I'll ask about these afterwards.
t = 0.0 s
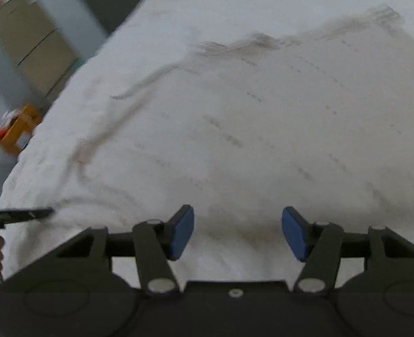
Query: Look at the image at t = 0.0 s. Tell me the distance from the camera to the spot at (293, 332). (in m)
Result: 0.043 metres
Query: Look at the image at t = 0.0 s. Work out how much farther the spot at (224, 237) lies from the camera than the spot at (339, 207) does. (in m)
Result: 0.038 metres
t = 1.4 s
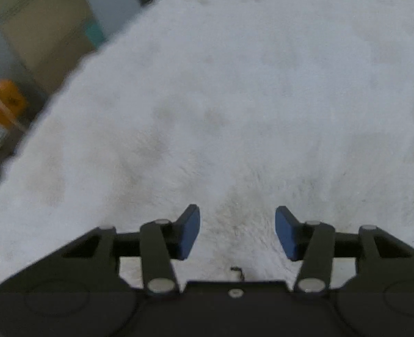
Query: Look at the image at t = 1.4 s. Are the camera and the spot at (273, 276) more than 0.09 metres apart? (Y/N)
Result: Y
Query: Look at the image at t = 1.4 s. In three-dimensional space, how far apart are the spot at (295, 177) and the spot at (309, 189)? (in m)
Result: 0.019 metres
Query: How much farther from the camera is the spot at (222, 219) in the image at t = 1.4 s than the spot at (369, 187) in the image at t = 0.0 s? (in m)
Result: 0.069 metres
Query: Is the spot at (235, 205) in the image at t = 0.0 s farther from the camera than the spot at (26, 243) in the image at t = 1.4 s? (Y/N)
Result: N
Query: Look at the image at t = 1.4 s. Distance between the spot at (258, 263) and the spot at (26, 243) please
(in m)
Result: 0.342 metres
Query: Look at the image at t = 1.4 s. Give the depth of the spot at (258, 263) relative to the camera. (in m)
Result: 0.212 metres
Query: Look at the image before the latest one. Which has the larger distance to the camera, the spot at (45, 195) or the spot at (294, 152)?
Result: The spot at (45, 195)
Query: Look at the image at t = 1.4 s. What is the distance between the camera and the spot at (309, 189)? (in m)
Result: 0.234 metres
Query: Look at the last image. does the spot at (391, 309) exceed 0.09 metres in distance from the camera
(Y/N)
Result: N
